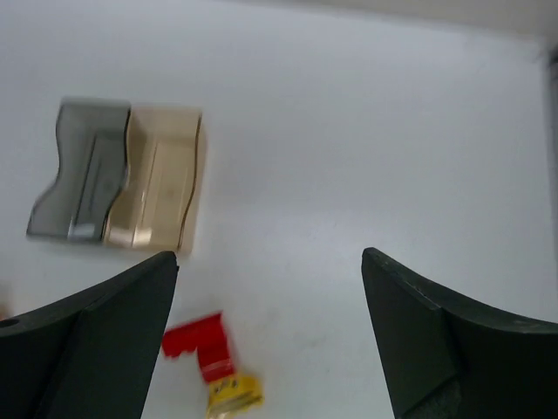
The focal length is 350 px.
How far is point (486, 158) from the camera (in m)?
0.461
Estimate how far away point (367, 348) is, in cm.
39.6
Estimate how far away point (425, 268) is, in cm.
42.1
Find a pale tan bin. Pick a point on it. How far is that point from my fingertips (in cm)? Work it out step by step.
Where the fingertips would meet: at (268, 256), depth ≈ 14.9 cm
Pale tan bin: at (153, 211), depth ≈ 42.4 cm
Forward = object depth - fingertip depth = 42.4 - 14.9 = 27.5 cm
Right of the fingertips ≈ -15.1 cm
Down from the fingertips ≈ -2.0 cm
Straight-line distance = sqrt(forward^2 + right^2 + down^2) = sqrt(27.5^2 + (-15.1)^2 + (-2.0)^2) = 31.4 cm
